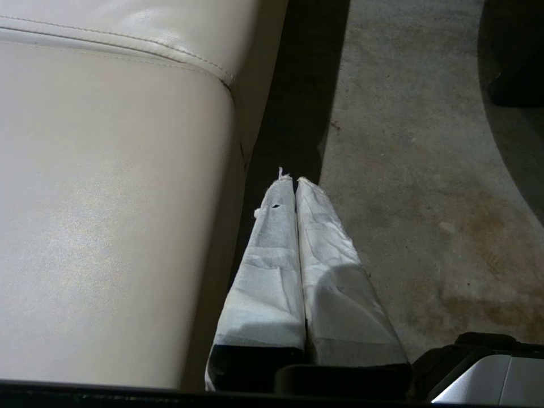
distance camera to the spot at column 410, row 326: 0.626 m
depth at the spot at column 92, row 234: 0.223 m
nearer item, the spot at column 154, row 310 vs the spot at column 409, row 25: the spot at column 154, row 310
